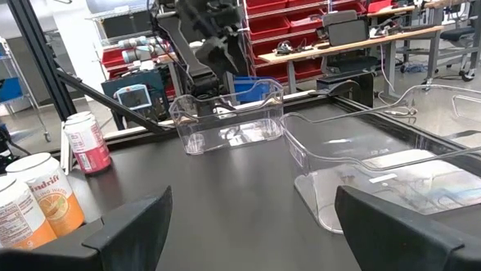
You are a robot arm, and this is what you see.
Input: How far are the pincers' tips from the orange can seen at (35, 169)? Reply in plain English.
Output: Estimated at 0.368m.
